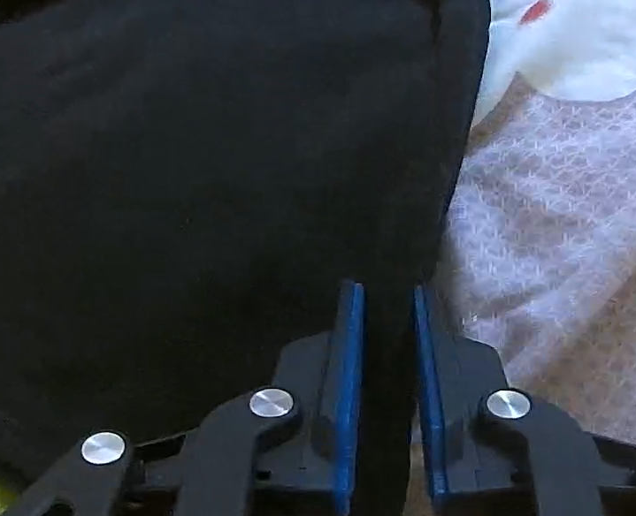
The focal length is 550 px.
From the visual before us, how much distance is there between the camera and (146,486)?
7.2cm

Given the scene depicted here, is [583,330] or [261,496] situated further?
[583,330]

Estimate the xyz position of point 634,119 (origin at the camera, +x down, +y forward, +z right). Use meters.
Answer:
(-0.036, 0.128, 0.087)

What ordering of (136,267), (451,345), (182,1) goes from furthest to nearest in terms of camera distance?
1. (182,1)
2. (136,267)
3. (451,345)

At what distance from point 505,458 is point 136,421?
0.347ft

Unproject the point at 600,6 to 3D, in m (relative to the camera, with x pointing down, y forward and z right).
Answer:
(-0.078, 0.141, 0.089)

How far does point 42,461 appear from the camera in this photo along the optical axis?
14.7cm

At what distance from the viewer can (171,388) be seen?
5.64 inches

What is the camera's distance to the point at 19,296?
17.6 cm

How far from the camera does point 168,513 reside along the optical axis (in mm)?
71

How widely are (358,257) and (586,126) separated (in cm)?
7.2

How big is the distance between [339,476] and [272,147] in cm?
11.3

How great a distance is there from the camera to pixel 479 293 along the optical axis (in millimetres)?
132

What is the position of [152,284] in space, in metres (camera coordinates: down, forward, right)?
(0.009, 0.156, -0.049)

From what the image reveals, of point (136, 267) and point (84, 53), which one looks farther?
point (84, 53)

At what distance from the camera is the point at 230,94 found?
18.3 cm

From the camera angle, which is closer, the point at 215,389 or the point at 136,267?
the point at 215,389

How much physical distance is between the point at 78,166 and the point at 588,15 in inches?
7.38

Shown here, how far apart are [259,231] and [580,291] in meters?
0.087

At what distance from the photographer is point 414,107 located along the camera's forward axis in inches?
5.92

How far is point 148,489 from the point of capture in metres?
0.071

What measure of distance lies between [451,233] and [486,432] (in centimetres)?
7.3

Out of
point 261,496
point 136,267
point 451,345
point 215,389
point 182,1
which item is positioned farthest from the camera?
point 182,1
